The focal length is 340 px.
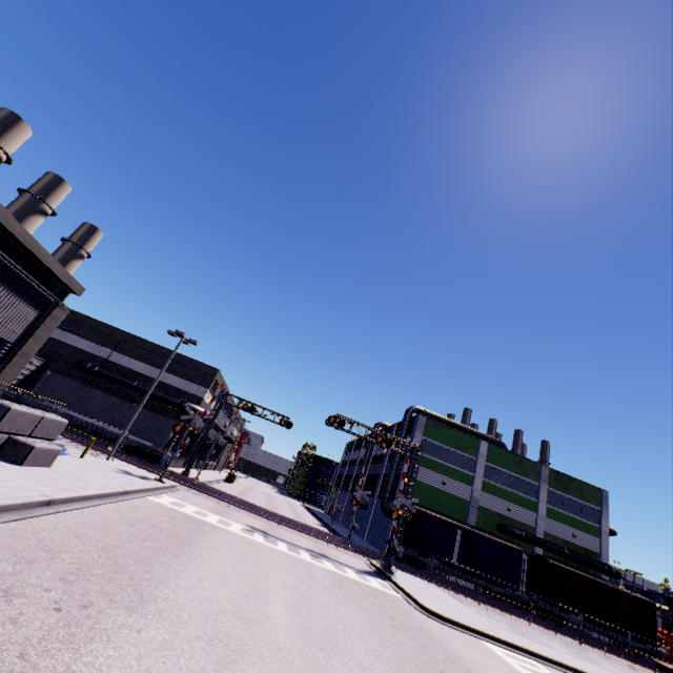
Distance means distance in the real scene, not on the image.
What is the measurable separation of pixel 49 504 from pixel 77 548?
309cm

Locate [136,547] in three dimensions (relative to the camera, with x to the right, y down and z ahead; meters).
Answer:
(-5.93, 6.24, 9.96)

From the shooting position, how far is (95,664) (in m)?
4.85

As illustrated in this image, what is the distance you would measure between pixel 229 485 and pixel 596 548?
4540 centimetres

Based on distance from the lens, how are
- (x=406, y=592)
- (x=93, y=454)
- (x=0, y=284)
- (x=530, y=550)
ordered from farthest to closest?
(x=530, y=550)
(x=93, y=454)
(x=406, y=592)
(x=0, y=284)

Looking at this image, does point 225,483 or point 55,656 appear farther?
point 225,483

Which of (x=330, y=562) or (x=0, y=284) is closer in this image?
(x=0, y=284)

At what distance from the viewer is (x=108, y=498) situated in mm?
13859

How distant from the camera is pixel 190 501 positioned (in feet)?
71.2

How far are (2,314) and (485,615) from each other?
3237 cm

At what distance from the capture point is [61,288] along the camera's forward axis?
26.0m

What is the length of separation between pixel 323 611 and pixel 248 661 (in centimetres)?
536

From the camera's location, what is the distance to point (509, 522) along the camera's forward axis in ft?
122

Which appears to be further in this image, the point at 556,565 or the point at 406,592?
the point at 556,565

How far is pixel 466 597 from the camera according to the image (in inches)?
1022

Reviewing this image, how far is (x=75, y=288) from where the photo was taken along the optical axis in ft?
87.1

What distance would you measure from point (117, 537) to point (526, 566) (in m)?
41.6

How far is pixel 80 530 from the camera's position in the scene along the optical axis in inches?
376

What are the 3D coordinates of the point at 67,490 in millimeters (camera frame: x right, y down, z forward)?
(-9513, 5454, 11914)

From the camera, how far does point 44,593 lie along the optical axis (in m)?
6.02

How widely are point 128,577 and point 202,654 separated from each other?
3038 mm

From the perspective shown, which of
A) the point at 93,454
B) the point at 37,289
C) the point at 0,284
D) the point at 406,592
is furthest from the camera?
the point at 93,454

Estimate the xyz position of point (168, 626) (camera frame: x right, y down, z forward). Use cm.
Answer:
(-326, 564, 655)
